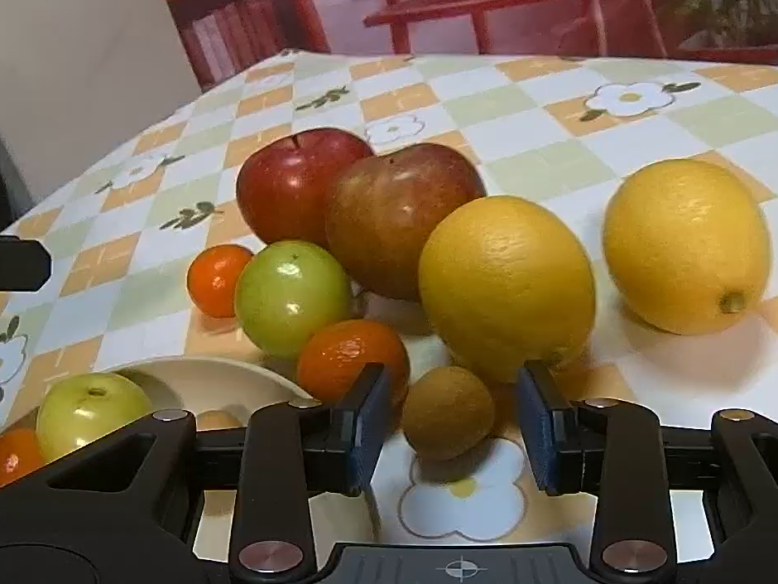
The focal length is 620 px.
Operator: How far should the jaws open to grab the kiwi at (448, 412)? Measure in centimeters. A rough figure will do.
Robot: 3 centimeters
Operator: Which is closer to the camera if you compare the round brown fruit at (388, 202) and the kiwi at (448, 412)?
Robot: The kiwi
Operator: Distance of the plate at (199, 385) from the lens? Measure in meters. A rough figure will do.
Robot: 0.21 meters
